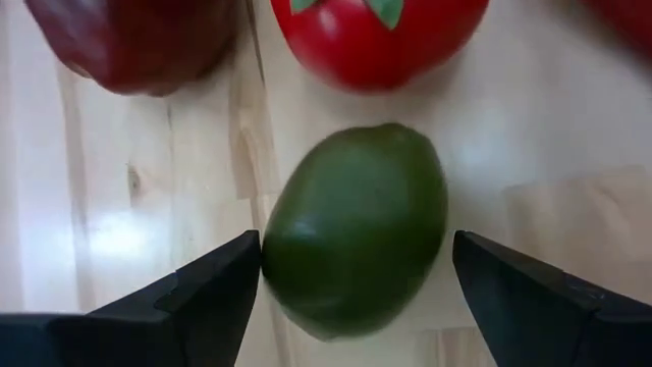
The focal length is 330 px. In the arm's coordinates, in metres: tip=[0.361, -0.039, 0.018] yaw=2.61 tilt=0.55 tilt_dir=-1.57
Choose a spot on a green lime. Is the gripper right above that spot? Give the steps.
Green lime: at (357, 229)
Going straight down, the gripper lands at: (359, 244)
Offset right in the image ≈ 0.004 m
Offset up in the image ≈ 0.005 m
Image right, in the arm's axes = (cos(yaw), sin(yaw)) = (cos(2.61), sin(2.61)) = (-0.862, 0.507)
Image up, in the arm's axes = (-sin(yaw), cos(yaw)) = (-0.507, -0.862)
Move = offset right × image right + offset up × image up = 0.004 × (-0.862, 0.507) + 0.005 × (-0.507, -0.862) = (-0.006, -0.002) m
New position = tip + move = (0.361, -0.039) + (-0.006, -0.002) = (0.355, -0.041) m
Distance to move = √((-0.006)² + (-0.002)²) = 0.006 m
Lined up (within 0.02 m)? 0.006 < 0.02, so yes
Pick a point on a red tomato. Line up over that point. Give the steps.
Red tomato: at (379, 41)
Going straight down, the gripper lands at: (359, 244)
Offset right in the image ≈ 0.012 m
Offset up in the image ≈ 0.055 m
Image right, in the arm's axes = (cos(yaw), sin(yaw)) = (cos(2.61), sin(2.61)) = (-0.862, 0.507)
Image up, in the arm's axes = (-sin(yaw), cos(yaw)) = (-0.507, -0.862)
Move = offset right × image right + offset up × image up = 0.012 × (-0.862, 0.507) + 0.055 × (-0.507, -0.862) = (-0.038, -0.041) m
New position = tip + move = (0.361, -0.039) + (-0.038, -0.041) = (0.323, -0.080) m
Distance to move = √((-0.038)² + (-0.041)²) = 0.056 m
Lined up before the move (within 0.02 m)? 0.056 ≥ 0.02, so no
